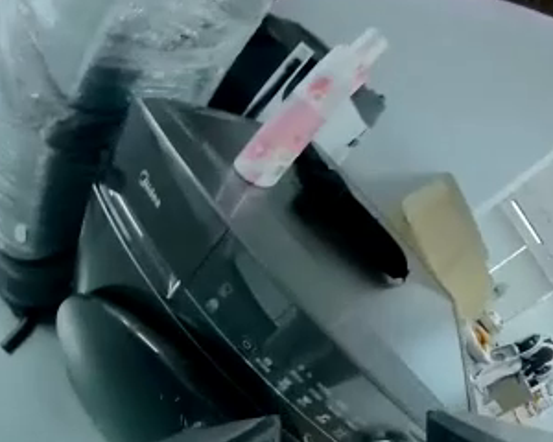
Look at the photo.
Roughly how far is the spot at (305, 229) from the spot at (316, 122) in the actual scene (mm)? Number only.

125

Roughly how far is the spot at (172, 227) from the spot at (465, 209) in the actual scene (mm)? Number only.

1467

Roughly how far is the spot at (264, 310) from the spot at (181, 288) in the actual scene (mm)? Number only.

103

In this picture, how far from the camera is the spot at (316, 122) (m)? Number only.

0.316

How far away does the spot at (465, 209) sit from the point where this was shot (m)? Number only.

1.270

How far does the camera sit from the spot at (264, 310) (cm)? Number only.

24.8

